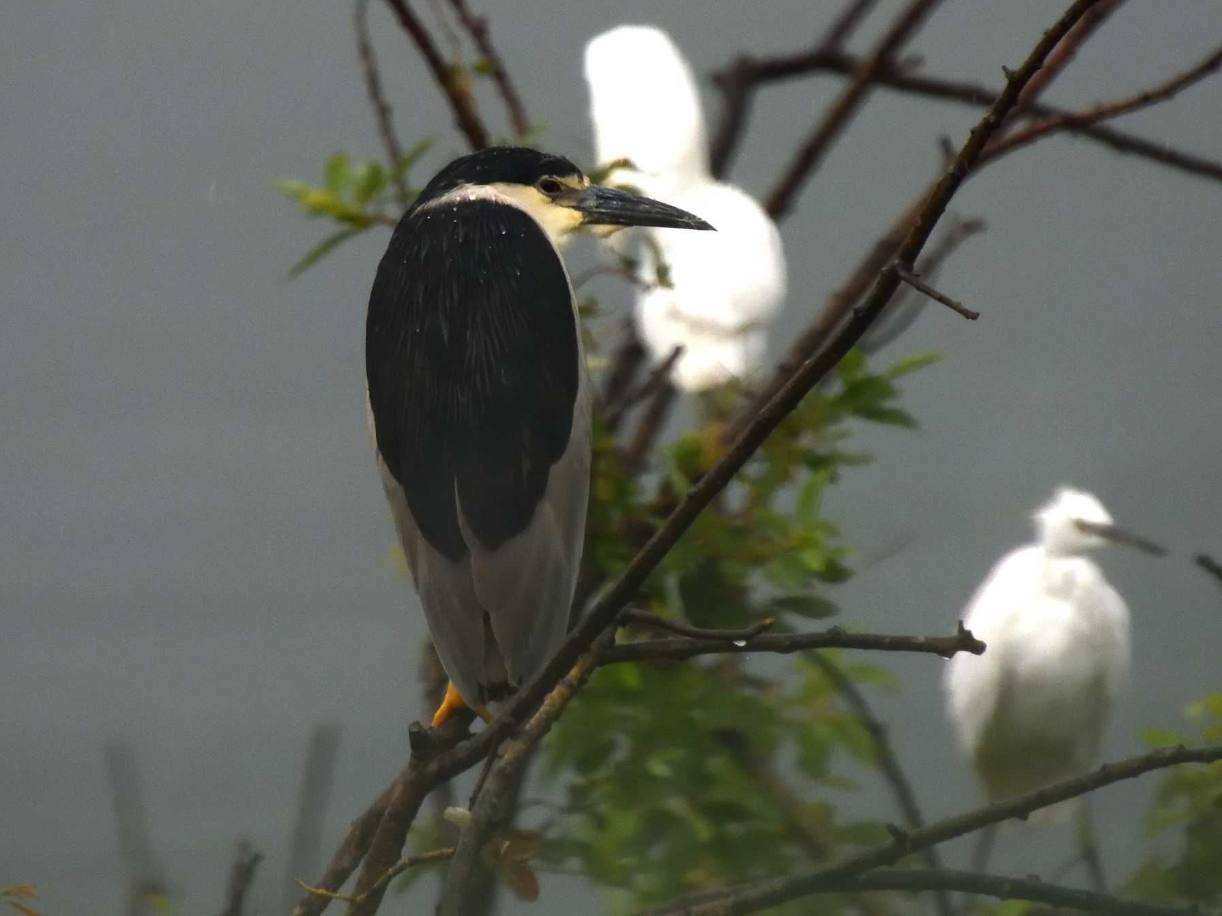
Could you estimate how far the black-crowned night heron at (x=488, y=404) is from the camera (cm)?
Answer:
150
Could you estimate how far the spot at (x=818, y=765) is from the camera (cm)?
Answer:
190
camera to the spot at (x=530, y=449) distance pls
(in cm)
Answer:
150
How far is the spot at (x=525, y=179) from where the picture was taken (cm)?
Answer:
163
